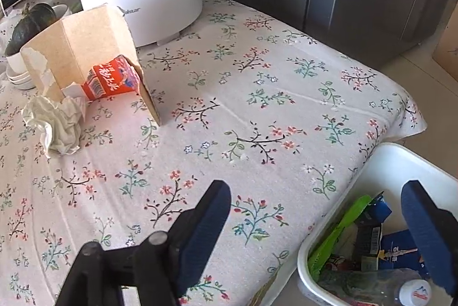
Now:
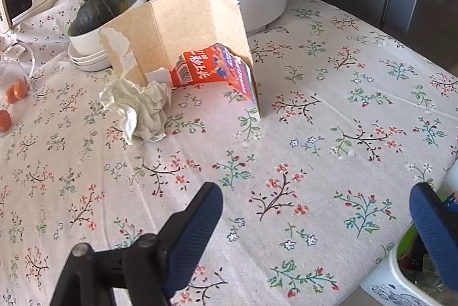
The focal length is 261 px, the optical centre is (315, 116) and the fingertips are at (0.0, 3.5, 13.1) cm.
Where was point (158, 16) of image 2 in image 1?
[68, 33]
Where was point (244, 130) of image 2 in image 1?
[144, 139]
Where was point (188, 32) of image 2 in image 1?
[94, 46]
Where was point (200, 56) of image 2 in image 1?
[107, 68]
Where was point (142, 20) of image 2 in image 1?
[55, 38]
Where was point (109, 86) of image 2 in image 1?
[28, 104]
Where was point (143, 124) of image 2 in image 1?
[58, 139]
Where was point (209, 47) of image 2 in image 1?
[114, 59]
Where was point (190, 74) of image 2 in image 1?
[102, 87]
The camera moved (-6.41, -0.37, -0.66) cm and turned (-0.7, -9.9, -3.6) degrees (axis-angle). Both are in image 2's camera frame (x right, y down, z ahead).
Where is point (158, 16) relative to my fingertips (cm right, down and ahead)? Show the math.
Same point in image 1: (68, 33)
Lens distortion: too large to triangulate
Estimated depth: about 23.0 cm
Right of the camera: about -16.9 cm
Down from the camera: about -10.7 cm
Offset = (right, down, depth) - fingertips = (-16.9, -10.7, 23.0) - (0.0, 3.5, 13.1) = (-16.9, -14.2, 9.9) cm
If I closed now, would that point be between the fingertips? no
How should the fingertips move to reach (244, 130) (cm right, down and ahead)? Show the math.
Same point in image 1: (144, 139)
Lens distortion: too large to triangulate
Estimated depth: about 26.6 cm
Right of the camera: about -7.4 cm
Down from the camera: about 1.5 cm
Offset = (right, down, depth) - fingertips = (-7.4, 1.5, 26.6) - (0.0, 3.5, 13.1) = (-7.4, -2.0, 13.5) cm
If I closed now, would that point be between the fingertips? no
